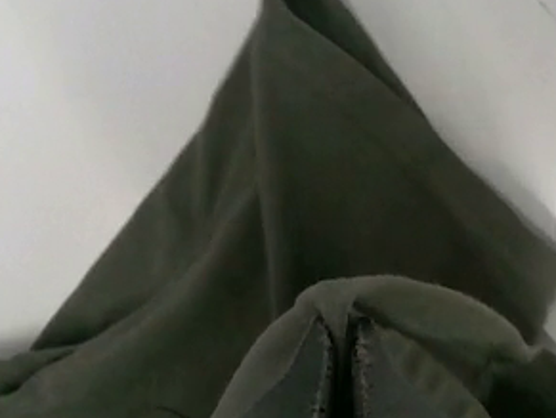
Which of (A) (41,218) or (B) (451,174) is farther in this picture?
(A) (41,218)

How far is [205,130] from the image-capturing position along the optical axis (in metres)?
0.37

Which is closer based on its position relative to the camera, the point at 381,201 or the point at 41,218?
the point at 381,201

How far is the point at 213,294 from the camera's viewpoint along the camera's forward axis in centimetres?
36.9

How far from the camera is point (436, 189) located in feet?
1.05

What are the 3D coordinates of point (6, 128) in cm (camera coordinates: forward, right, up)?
(44.9, -16.4, 4.8)

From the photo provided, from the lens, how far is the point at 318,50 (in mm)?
329

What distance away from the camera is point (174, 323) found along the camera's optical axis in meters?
0.38

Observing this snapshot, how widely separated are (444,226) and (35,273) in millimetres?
261

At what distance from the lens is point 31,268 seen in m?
0.45

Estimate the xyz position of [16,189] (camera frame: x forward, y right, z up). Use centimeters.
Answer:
(45.0, -16.0, 1.1)

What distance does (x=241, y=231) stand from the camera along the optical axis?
35.6cm

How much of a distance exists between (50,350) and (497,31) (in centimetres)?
31.1

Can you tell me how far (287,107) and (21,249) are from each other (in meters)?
0.21

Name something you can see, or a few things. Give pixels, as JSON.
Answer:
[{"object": "leg", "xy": [358, 312]}]

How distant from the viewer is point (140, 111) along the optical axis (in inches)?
16.03

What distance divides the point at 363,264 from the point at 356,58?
9.5cm
